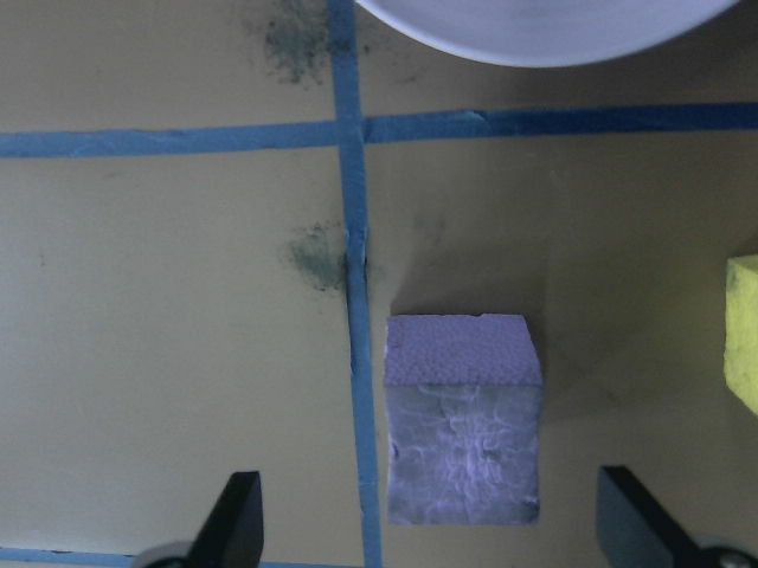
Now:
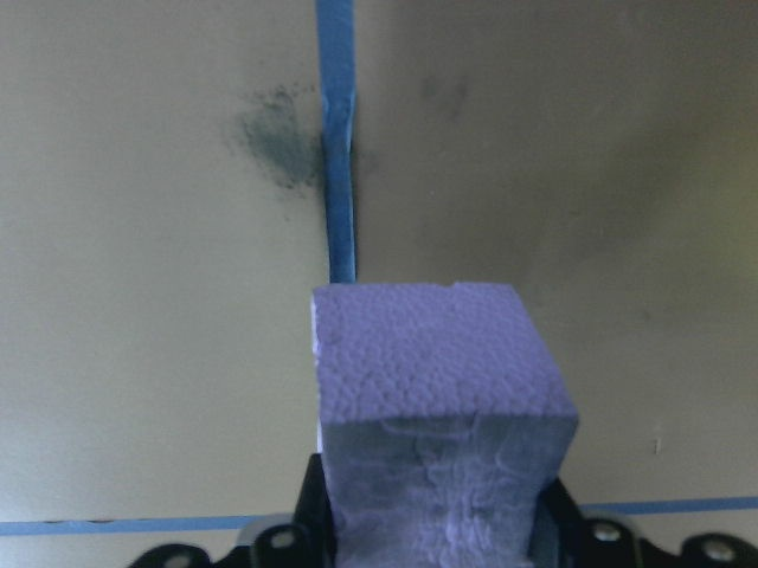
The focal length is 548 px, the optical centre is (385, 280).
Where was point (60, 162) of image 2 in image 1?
[171, 272]
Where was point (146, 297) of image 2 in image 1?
[219, 368]
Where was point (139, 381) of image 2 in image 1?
[209, 435]
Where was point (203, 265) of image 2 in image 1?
[260, 345]
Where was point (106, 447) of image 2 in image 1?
[179, 490]
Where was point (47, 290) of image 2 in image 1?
[152, 361]
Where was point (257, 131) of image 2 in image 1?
[301, 253]
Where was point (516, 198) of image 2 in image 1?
[488, 299]
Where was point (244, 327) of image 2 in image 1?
[288, 393]
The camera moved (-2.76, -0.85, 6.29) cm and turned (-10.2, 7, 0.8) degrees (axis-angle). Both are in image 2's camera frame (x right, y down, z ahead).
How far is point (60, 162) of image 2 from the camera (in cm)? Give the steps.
Same point in image 1: (171, 272)
Lens distortion: small
With the camera's turn undone = (171, 272) rotated by (10.2, -7, -0.8) degrees = (84, 173)
Shift in x = 84 − 60 = 24 px
Pixels from centre = 84 − 385 = -301 px
Depth = (focal length × move right − pixels from centre × move ahead) / shift = (548 × (-2.76) − (-301) × 6.29) / 24 = (-1512.48 − (-1893.29)) / 24 = 380.81 / 24 = 15.9 cm
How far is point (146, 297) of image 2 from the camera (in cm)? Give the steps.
Same point in image 1: (219, 368)
Lens distortion: small
With the camera's turn undone = (219, 368) rotated by (10.2, -7, -0.8) degrees = (146, 274)
Shift in y = 274 − 297 = -23 px
Pixels from centre = 274 − 280 = -6 px
Depth = (focal length × move down − pixels from centre × move ahead) / shift = (548 × (-0.85) − (-6) × 6.29) / (-23) = (-465.8 − (-37.74)) / (-23) = -428.06 / (-23) = 18.6 cm
